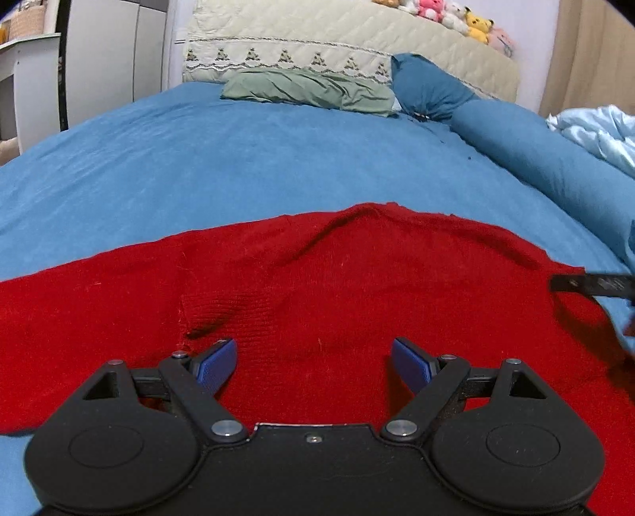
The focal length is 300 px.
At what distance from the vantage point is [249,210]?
0.261 meters

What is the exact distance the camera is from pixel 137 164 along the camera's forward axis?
1.046 ft

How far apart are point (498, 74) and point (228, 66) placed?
1.382 metres

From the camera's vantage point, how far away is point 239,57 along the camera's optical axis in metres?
1.043

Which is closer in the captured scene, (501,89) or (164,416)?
(164,416)

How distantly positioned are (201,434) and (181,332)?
0.098 meters

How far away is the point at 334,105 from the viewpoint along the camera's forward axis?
2.840 feet

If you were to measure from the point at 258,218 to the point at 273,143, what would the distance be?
0.783ft

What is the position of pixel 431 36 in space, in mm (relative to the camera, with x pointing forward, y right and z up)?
(1013, 567, 1170)

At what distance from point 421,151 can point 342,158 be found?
258mm

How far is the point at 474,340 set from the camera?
17.3cm

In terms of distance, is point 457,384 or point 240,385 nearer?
point 457,384

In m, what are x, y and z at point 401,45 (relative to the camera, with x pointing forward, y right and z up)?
(1.041, 0.407, 1.083)

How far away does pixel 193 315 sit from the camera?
0.152 m

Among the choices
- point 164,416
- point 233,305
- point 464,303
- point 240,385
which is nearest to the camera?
point 164,416

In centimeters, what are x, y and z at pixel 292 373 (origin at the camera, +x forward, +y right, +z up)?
(14.1, -1.1, -4.8)

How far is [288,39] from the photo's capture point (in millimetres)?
1017

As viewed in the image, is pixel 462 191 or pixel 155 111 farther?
pixel 155 111

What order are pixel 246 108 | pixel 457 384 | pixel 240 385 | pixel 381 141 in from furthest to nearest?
pixel 246 108
pixel 381 141
pixel 240 385
pixel 457 384

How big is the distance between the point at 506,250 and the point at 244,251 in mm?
259

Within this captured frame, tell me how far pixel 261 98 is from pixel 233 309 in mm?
922

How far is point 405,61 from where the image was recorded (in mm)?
1031

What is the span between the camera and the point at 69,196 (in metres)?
0.242
